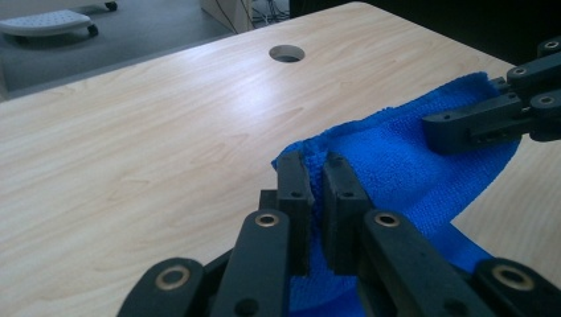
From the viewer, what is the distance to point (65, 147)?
25.9 cm

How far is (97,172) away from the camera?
9.54 inches

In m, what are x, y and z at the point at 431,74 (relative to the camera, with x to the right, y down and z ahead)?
(0.201, -0.110, 0.376)

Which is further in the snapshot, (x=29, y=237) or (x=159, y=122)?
(x=159, y=122)

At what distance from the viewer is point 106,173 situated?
0.24 meters

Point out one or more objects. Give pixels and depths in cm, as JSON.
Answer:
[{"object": "towel", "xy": [397, 159], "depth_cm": 11.9}]

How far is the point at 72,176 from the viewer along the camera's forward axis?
0.24 meters

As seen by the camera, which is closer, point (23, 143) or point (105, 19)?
point (23, 143)

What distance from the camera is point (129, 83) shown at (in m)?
0.33

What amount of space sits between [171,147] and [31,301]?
0.14 m

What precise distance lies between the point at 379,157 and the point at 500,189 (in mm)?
207

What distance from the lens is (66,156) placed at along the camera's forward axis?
252mm

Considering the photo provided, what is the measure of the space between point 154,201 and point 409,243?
20.9 cm

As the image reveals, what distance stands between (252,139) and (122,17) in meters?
1.91

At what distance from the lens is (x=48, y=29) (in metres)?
1.39

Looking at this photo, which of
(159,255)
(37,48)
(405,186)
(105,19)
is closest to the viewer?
(405,186)

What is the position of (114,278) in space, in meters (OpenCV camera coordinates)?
(-0.108, 0.079, 0.185)

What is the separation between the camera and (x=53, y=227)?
0.677 ft
